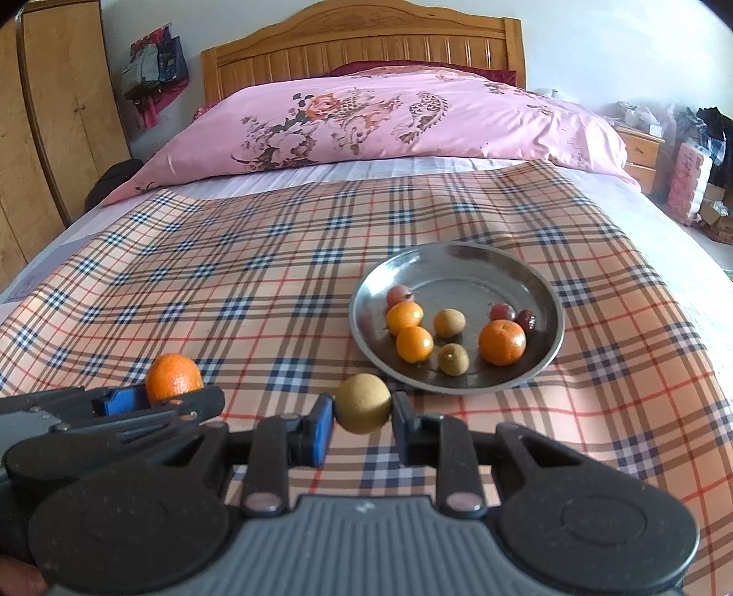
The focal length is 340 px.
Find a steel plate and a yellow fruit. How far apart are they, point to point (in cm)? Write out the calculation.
Steel plate: pixel (464, 276), depth ≈ 38.5 cm
Yellow fruit: pixel (362, 406), depth ≈ 13.2 cm
Difference across the image ≈ 14.5 cm
Depth difference = 38.5 - 13.2 = 25.3 cm
Total distance = √(difference across the image² + depth difference²) = √(14.5² + 25.3²) = 29.2 cm
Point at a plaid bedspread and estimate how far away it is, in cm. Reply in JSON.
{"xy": [245, 284], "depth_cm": 42.8}
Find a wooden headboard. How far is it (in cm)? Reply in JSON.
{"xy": [332, 34], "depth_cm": 144.5}
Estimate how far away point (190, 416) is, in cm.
14.4
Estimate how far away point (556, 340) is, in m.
0.270
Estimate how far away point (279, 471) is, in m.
0.066
